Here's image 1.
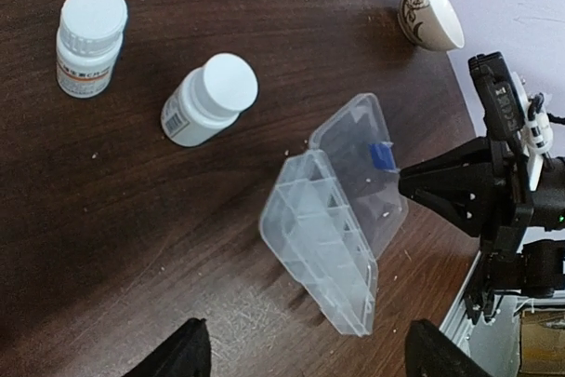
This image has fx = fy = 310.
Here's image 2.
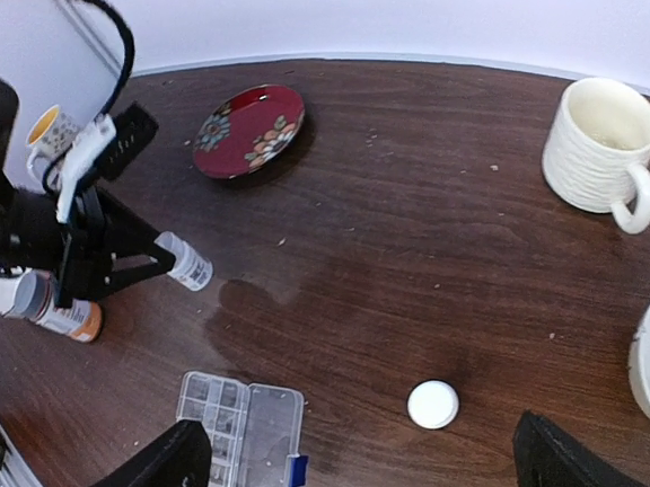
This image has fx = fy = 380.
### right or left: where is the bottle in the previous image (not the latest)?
Left

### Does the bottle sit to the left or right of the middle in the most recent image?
Left

